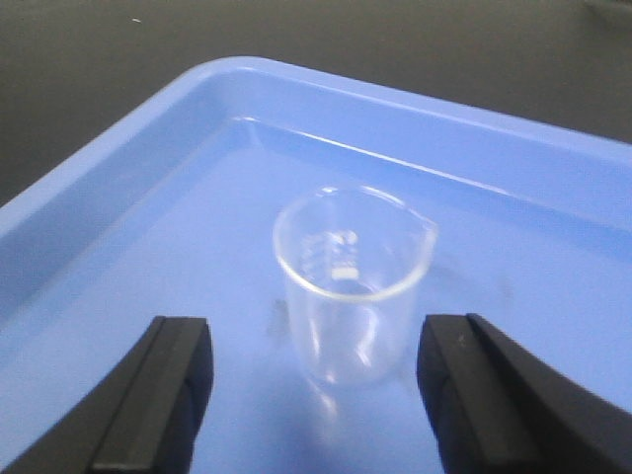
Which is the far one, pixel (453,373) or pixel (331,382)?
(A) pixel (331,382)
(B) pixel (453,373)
A
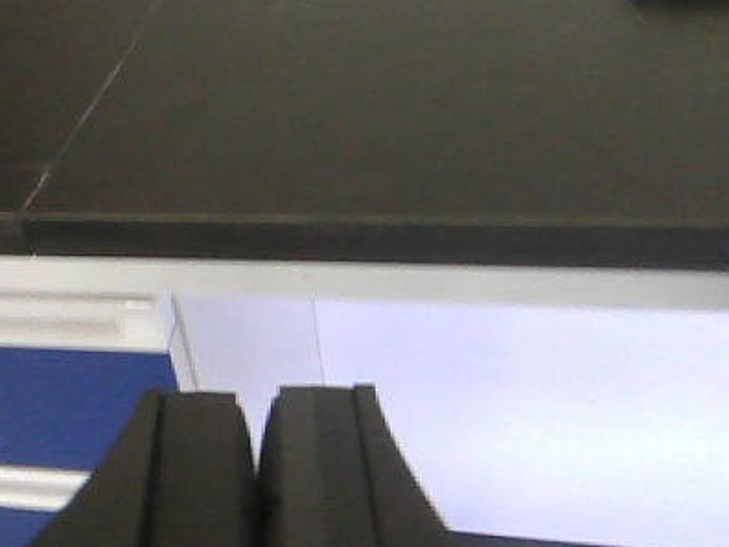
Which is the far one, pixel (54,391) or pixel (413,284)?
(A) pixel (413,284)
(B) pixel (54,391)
B
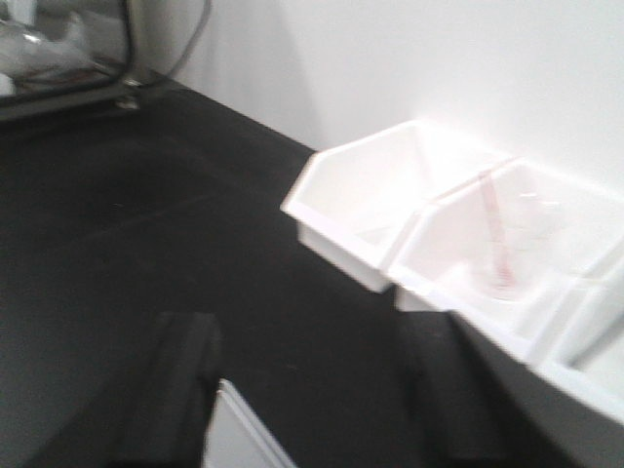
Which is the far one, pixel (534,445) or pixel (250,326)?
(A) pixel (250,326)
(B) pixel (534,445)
A
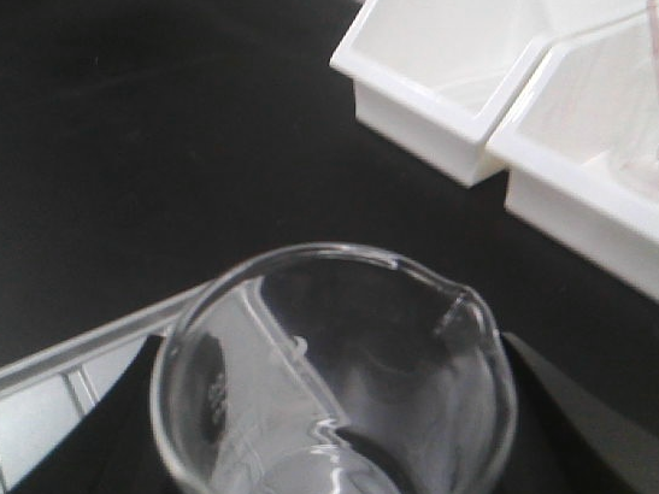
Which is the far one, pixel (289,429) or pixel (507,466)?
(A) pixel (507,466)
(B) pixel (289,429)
B
